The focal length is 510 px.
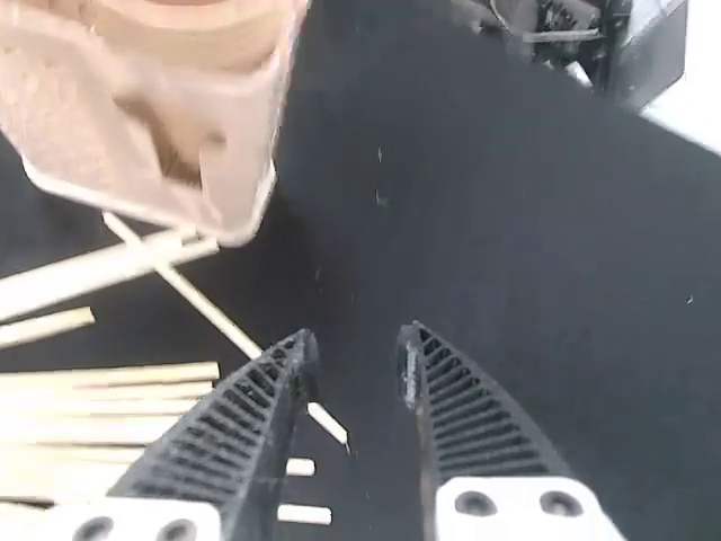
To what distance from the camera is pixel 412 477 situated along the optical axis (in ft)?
0.988

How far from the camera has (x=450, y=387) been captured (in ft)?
0.347

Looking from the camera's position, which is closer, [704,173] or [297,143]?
[297,143]

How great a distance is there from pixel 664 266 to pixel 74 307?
403mm

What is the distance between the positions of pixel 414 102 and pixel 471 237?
110 mm

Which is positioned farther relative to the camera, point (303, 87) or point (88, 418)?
point (303, 87)

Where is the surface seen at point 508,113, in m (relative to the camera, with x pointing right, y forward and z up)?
(0.120, 0.397, 0.116)

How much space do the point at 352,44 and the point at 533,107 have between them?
5.89 inches

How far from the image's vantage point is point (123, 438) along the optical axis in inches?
10.72

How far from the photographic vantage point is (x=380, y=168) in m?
0.357

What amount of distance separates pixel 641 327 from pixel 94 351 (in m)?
0.358

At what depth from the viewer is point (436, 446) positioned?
90 millimetres

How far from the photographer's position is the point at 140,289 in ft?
0.973

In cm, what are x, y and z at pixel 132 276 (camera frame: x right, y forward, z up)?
(-12.8, 29.8, -0.8)

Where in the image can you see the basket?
[148, 135]

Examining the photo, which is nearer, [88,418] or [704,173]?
[88,418]

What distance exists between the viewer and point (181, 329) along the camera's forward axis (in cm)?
29.5

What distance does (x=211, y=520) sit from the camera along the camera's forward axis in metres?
0.075
